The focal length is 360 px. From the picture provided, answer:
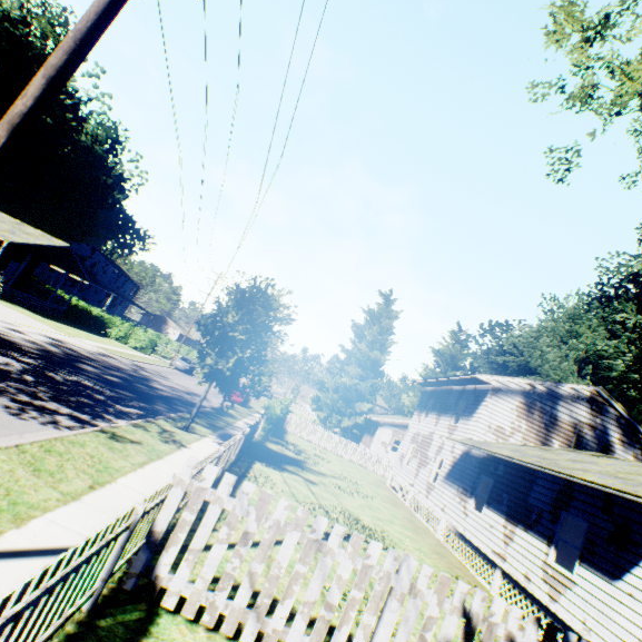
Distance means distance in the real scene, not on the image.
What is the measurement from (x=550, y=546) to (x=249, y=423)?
18.8m

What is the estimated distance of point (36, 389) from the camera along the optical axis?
11574mm

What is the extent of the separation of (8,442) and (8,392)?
3.98m

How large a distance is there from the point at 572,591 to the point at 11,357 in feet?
66.0

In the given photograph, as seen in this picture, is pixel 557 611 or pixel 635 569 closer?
pixel 635 569

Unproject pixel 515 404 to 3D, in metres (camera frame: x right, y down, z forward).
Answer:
(10.20, 4.41, 18.04)

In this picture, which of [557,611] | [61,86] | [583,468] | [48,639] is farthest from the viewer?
[583,468]

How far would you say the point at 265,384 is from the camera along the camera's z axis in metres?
32.4

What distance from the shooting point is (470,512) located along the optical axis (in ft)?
48.9

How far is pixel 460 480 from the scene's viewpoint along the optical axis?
663 inches

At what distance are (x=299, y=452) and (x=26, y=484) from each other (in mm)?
17893

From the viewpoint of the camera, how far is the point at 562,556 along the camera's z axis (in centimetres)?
1664

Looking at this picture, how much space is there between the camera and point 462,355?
47.1 metres

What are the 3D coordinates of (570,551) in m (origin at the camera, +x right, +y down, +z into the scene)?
(12.36, 11.43, 16.71)

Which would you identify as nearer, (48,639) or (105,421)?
(48,639)

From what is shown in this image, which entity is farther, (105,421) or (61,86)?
(105,421)

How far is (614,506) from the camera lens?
9.05 m

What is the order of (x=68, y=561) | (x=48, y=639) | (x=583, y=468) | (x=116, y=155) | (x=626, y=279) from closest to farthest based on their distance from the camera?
(x=68, y=561) → (x=48, y=639) → (x=583, y=468) → (x=626, y=279) → (x=116, y=155)

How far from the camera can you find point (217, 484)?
10473mm

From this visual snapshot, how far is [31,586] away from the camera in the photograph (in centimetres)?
282

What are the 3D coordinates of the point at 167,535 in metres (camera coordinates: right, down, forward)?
(-2.86, 4.05, 6.64)

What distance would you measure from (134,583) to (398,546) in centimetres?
1041

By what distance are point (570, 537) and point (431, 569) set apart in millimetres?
17577
